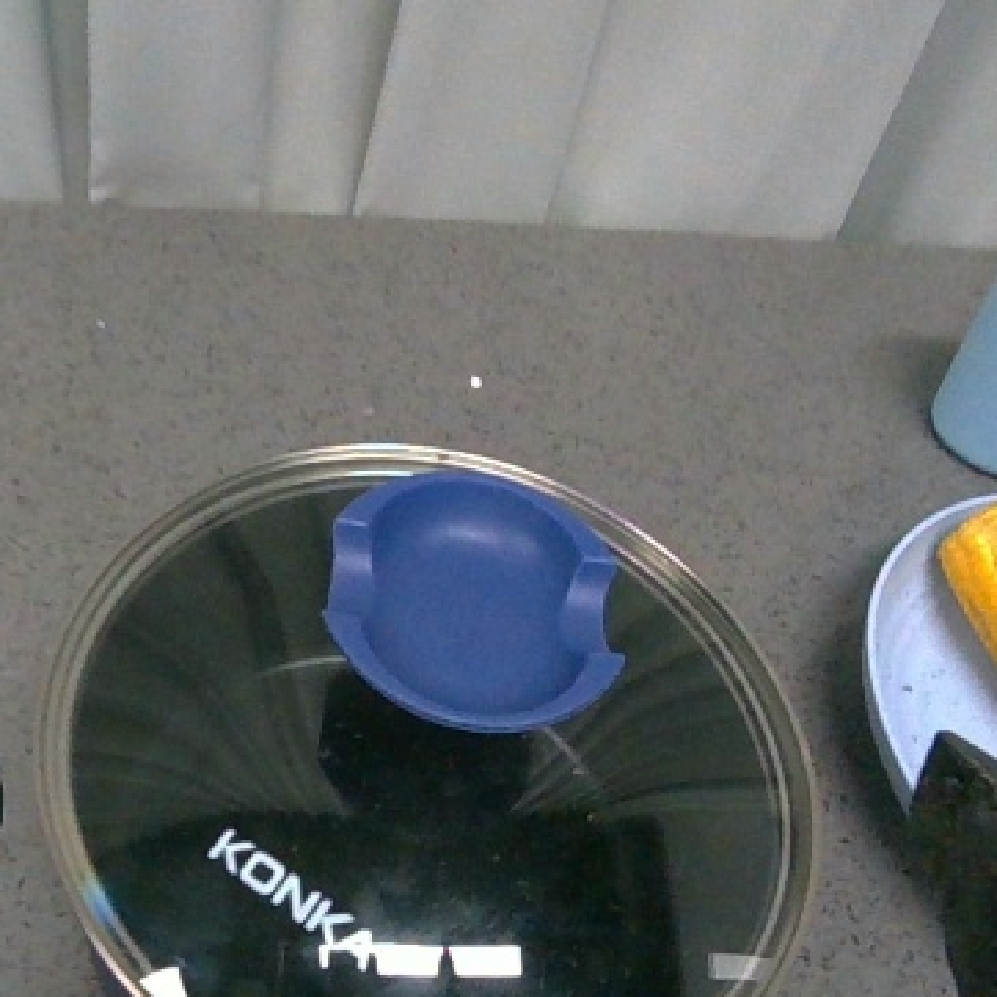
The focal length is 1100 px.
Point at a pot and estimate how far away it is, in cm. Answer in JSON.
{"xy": [290, 907], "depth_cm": 21.5}
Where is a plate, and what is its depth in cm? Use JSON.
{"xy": [935, 681], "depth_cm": 38.1}
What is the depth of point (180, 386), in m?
0.434
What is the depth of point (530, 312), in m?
0.499
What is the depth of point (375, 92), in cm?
49.0
